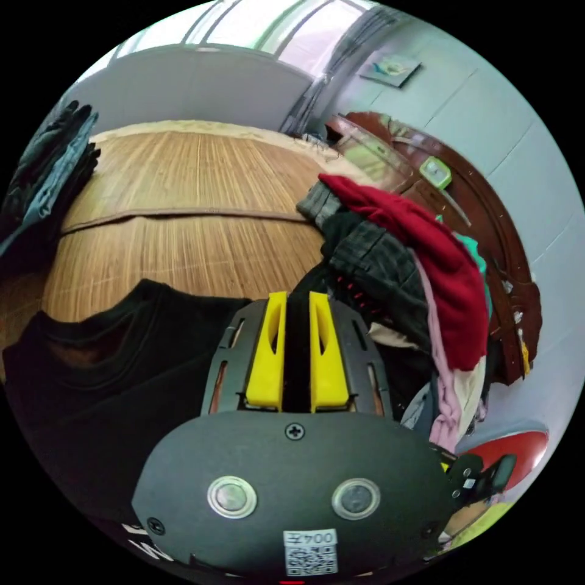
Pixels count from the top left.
Operator: Depth-wise, the spot at (155, 286) or the spot at (176, 285): which comes first?
Robot: The spot at (155, 286).
Operator: Estimate how far from the lens the spot at (200, 262) is. Give it in metres.
Robot: 0.306 metres.
Operator: Distance between the spot at (216, 318) and the spot at (144, 247) please
Give it in metres.
Robot: 0.226 metres.
Operator: How far is the spot at (155, 286) away from the spot at (300, 216)? Give it in metres.
Robot: 0.457 metres.
Operator: how far away is the spot at (144, 247) from the camera in this shot
Give it in metres.
Robot: 0.258 metres.
Operator: Tell me by how much the spot at (300, 216) is farther from the camera than the spot at (216, 318). Give it in metres.
Robot: 0.264 metres.
